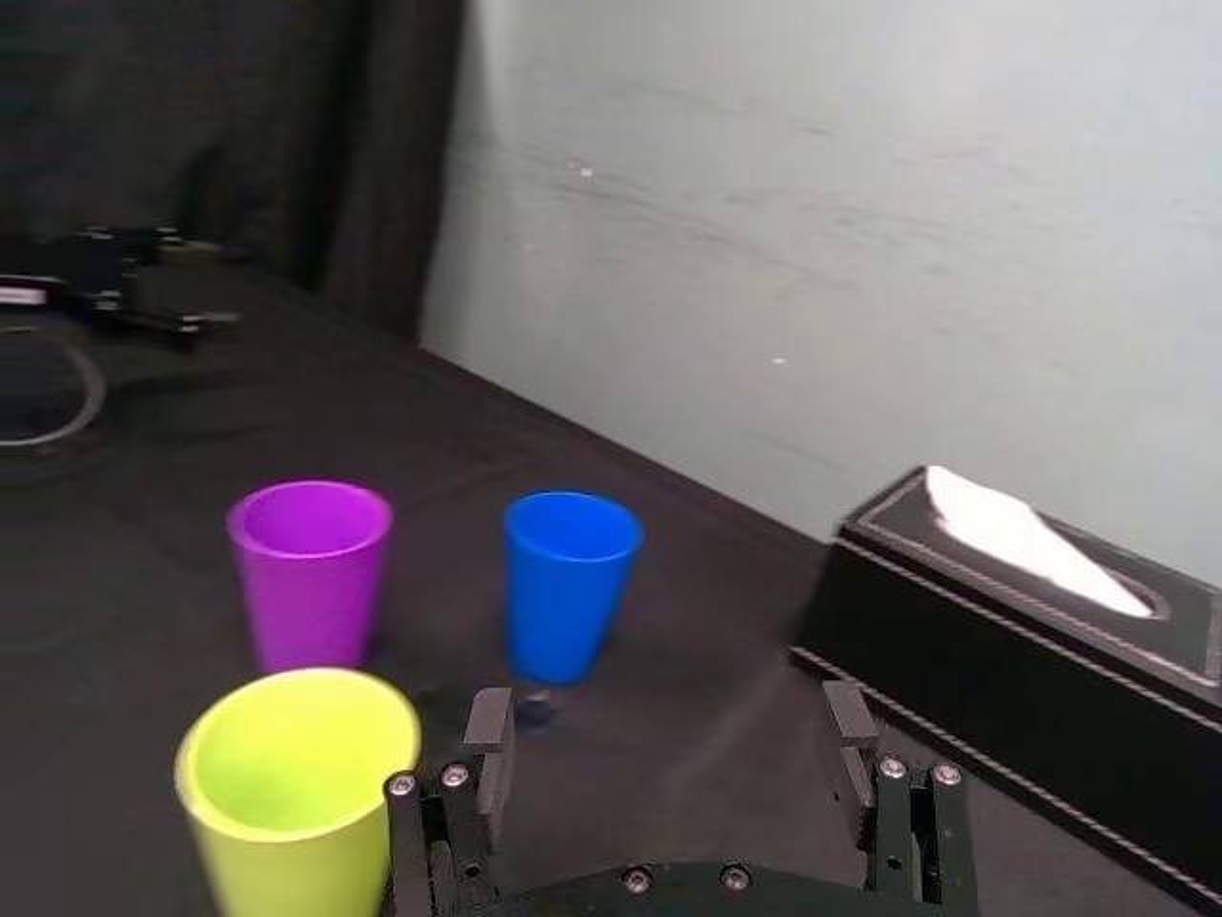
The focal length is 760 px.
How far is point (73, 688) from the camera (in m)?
0.322
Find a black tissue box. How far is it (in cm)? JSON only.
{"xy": [1083, 707], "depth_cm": 32.9}
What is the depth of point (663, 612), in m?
0.449
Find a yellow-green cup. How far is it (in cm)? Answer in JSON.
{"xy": [281, 768], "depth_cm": 24.8}
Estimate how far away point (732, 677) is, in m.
0.408
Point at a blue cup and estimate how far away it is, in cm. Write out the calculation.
Position in the image: (579, 535)
Edges: (573, 493), (573, 681)
Apparent size = 681 - 493 = 188 px
True size ≈ 9.5 cm
Distance from the camera = focal length × true size / apparent size = 760 × 9.5 / 188 = 38.4 cm
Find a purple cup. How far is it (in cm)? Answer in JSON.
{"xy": [308, 535], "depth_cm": 36.0}
